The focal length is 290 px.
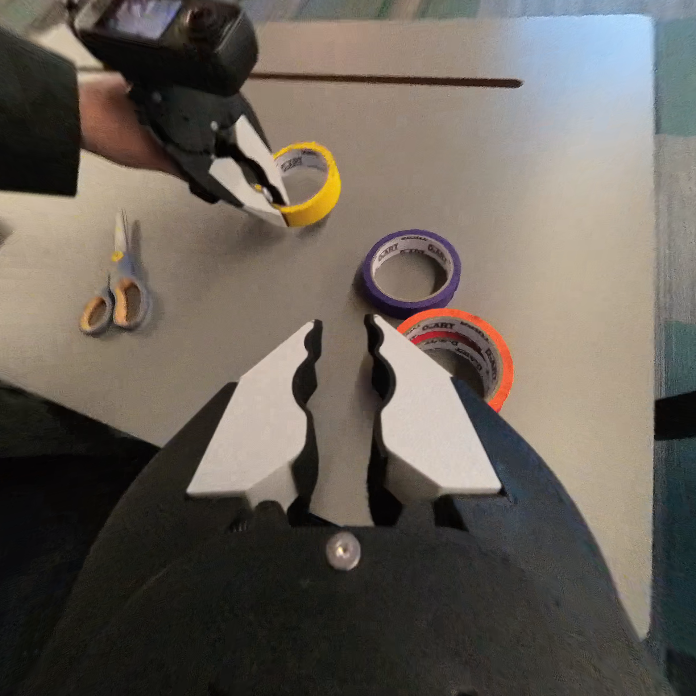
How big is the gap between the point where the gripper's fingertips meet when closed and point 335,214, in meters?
0.266

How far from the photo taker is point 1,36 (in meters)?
0.186

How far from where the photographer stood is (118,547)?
5.4 cm

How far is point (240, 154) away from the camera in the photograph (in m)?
0.273

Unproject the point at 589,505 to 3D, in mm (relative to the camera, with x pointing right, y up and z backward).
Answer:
(185, -121, -223)

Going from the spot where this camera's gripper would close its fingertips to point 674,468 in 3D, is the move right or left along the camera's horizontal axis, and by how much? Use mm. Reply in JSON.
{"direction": "right", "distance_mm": 938}

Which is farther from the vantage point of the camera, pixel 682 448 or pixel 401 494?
pixel 682 448

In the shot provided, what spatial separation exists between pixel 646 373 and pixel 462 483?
29.7cm

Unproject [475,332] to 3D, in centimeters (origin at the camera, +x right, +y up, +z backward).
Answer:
(10.5, 1.2, -24.0)

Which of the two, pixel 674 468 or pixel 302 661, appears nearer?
pixel 302 661

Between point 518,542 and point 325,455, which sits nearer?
point 518,542

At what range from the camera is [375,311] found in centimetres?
31.0

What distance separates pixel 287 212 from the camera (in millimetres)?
316

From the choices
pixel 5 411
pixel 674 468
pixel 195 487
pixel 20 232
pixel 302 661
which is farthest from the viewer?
pixel 674 468

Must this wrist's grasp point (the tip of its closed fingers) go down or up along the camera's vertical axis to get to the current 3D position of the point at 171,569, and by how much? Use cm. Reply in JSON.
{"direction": "down", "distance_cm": 5.0}

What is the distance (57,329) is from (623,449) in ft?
1.973

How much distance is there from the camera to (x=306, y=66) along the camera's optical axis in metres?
0.498

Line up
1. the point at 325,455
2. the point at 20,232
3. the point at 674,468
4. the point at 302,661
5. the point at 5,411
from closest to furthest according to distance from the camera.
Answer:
1. the point at 302,661
2. the point at 325,455
3. the point at 5,411
4. the point at 20,232
5. the point at 674,468

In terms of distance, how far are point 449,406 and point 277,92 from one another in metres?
0.610

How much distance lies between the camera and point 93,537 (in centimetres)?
27.3

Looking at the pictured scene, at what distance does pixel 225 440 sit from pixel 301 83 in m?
0.616

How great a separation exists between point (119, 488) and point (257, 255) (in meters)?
0.301

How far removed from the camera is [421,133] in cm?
40.0

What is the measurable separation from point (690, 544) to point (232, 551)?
4.183 ft

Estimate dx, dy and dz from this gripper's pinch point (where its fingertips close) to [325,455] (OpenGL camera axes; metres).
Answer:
(-0.019, -0.110, -0.111)

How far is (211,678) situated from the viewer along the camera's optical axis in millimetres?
38

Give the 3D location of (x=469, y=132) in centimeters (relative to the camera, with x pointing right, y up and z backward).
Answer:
(16.1, 28.5, -38.7)
